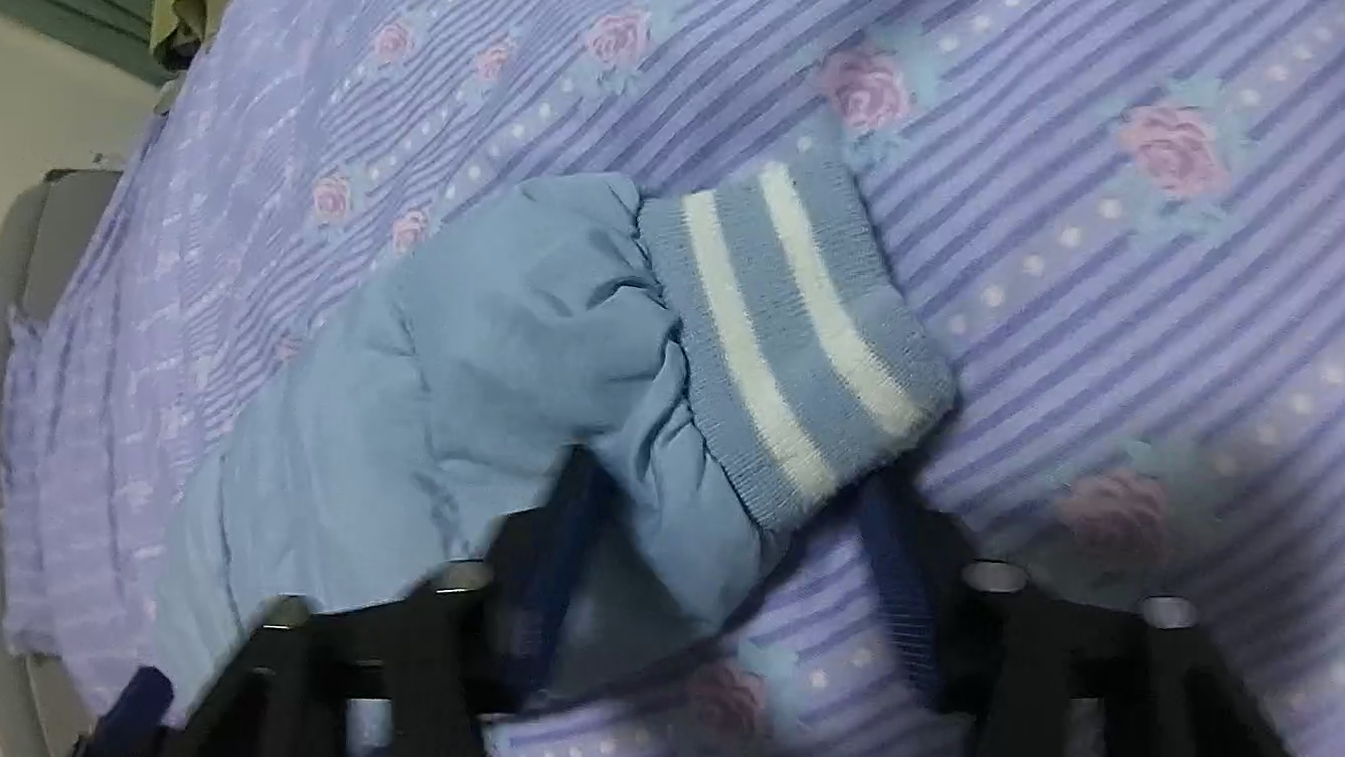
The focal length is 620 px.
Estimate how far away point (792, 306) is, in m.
0.102
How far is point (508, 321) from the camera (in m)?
0.110
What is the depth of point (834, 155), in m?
0.115
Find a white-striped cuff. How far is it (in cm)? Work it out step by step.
Location: (787, 323)
Endpoints: (690, 380), (890, 280)
Size in pixels = sqrt((890 - 690)^2 + (380 - 280)^2) = 224 px
True size: about 3.7 cm
Depth = focal length * true size / size in pixels = 620 * 3.7 / 224 = 10.2 cm
